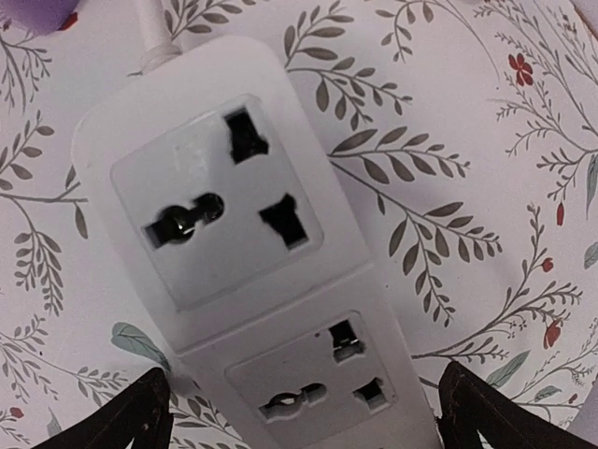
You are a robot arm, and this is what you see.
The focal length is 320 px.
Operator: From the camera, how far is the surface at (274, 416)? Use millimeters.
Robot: 69mm, roughly.
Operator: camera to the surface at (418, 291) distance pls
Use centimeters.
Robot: 10.5cm.
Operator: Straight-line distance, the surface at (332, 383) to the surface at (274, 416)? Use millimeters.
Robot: About 17mm apart.
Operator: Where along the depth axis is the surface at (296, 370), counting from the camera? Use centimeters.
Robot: 6.8cm, roughly.
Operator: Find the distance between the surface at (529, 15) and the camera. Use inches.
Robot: I'd estimate 3.8in.
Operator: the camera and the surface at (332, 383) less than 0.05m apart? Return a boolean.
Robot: false
